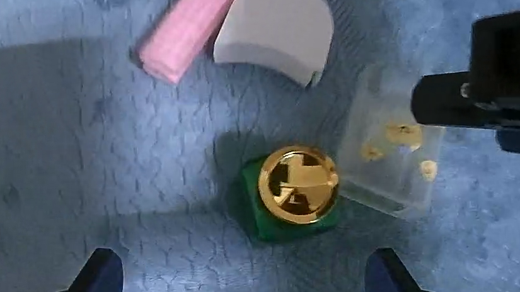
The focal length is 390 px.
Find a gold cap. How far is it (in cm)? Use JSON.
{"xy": [296, 182], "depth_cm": 13.7}
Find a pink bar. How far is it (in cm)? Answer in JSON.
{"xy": [198, 11], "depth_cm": 17.6}
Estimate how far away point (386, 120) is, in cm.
15.9
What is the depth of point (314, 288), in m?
0.163
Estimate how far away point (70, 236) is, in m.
0.163
